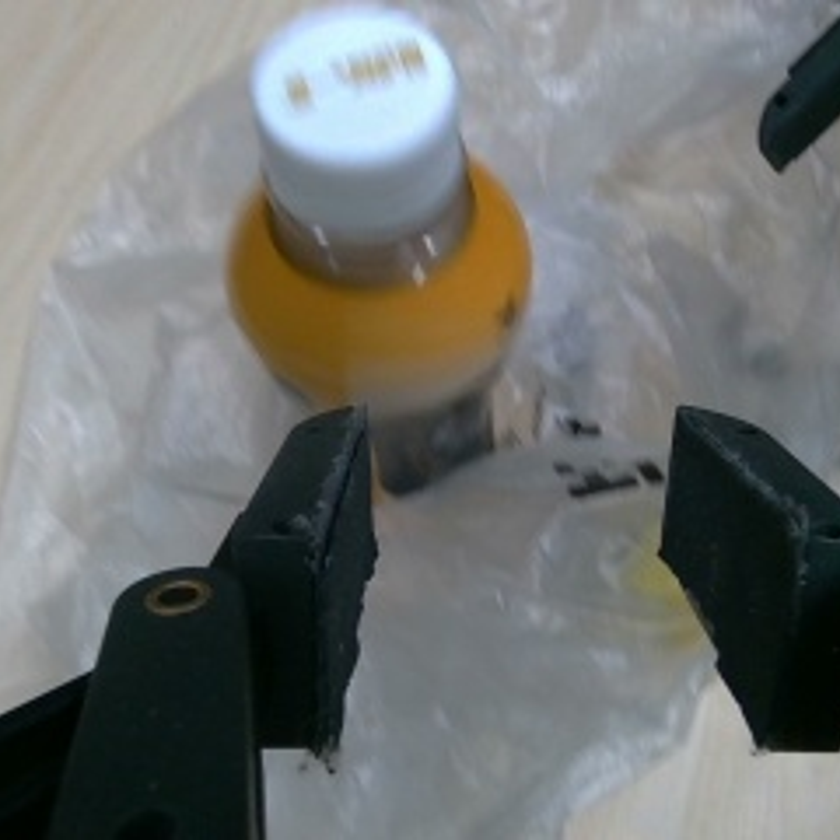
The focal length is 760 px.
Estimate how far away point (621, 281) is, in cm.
26.5
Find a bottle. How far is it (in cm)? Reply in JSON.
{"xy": [379, 253], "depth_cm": 12.1}
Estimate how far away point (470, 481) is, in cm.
21.0
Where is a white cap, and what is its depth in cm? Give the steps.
Pixel: (355, 82)
Edges: (259, 131), (458, 113)
Apparent span = √((458 - 259)² + (131 - 113)²) = 200 px
True span ≈ 2.8 cm
Distance from the camera = focal length · true span / apparent span = 760 · 2.8 / 200 = 10.6 cm
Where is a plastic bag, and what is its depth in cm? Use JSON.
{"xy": [607, 134], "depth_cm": 28.0}
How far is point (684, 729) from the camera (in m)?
0.23
